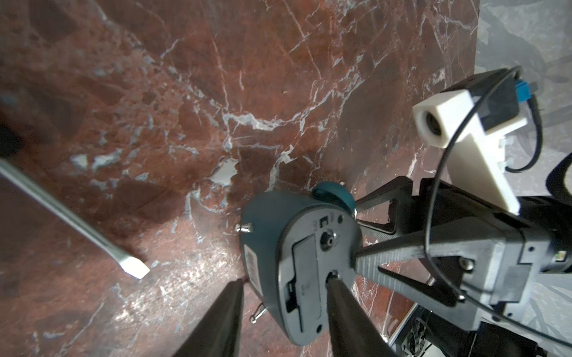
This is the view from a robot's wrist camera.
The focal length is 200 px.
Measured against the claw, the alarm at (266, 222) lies left.
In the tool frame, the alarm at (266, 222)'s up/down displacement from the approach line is 0.009 meters up.
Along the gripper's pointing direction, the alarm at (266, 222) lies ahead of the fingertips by 0.036 meters.
